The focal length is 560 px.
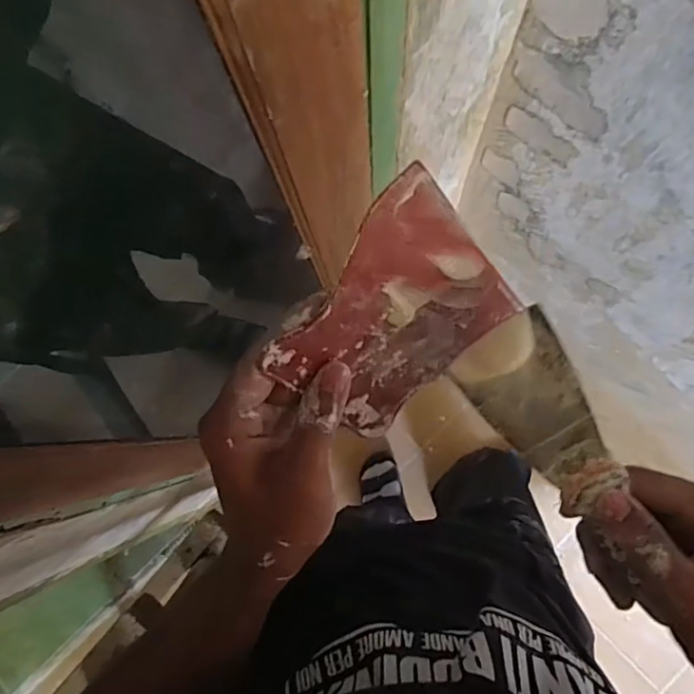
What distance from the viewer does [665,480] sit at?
27.7 cm

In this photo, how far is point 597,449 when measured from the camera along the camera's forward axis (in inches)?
10.54

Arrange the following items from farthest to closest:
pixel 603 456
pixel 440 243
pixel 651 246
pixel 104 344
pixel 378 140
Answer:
pixel 651 246, pixel 378 140, pixel 104 344, pixel 603 456, pixel 440 243

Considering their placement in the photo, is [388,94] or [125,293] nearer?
[125,293]

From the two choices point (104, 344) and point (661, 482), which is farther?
point (104, 344)

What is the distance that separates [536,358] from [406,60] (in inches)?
9.28

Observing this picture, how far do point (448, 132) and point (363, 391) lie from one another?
38.2 centimetres

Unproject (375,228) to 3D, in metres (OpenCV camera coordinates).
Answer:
(0.011, -0.046, 0.220)

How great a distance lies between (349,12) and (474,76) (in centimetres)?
25.8

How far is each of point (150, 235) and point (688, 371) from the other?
65.4 cm

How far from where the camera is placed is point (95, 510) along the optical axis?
0.616 meters

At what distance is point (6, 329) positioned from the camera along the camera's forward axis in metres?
0.269

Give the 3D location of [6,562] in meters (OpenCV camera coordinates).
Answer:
(-0.327, 0.207, 0.516)

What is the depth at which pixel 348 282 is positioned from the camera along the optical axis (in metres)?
0.231

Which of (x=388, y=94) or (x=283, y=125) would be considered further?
(x=388, y=94)

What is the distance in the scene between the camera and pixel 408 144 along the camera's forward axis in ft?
1.636

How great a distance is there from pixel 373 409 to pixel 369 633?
163 millimetres

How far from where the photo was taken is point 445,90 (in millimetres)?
470

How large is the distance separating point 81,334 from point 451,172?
487 mm

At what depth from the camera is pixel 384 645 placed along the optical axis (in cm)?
33.5

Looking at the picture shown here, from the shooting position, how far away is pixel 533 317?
0.246 metres

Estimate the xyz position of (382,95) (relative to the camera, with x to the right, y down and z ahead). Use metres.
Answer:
(0.024, -0.172, 0.392)

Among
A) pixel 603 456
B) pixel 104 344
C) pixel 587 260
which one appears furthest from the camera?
pixel 587 260
